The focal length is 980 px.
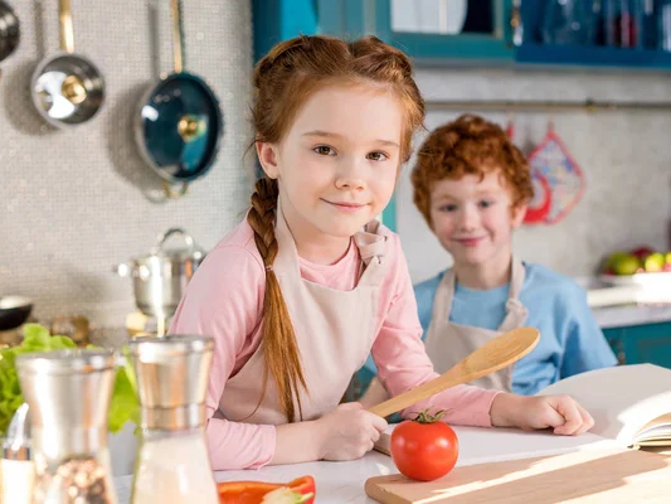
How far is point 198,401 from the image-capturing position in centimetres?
63

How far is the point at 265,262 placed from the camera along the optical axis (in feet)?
4.11

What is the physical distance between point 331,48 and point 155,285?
1.22 m

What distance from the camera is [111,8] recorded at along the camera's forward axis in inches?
102

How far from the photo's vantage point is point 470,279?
209cm

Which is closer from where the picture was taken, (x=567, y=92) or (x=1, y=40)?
(x=1, y=40)

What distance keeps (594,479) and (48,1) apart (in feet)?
6.64

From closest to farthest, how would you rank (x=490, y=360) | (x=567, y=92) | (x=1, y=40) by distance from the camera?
(x=490, y=360) → (x=1, y=40) → (x=567, y=92)

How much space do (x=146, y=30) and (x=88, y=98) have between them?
0.26 meters

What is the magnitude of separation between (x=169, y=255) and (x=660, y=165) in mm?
2146

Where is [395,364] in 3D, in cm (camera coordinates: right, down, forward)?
(9, 16, 141)

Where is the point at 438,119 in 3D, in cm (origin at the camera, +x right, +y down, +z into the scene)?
(34, -43, 318)

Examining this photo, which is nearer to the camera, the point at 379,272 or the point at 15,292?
the point at 379,272

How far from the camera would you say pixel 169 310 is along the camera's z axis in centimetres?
235

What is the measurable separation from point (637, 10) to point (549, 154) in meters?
0.59

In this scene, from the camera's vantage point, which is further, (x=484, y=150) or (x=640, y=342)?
(x=640, y=342)

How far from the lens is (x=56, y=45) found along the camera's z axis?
2.55 metres

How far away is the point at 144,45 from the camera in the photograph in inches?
105

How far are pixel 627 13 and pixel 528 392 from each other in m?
1.96

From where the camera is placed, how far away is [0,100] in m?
2.49

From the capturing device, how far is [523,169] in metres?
2.13

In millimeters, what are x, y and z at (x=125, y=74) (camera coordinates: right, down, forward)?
(-566, -476, 2642)

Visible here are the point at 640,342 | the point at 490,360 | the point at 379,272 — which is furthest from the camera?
the point at 640,342
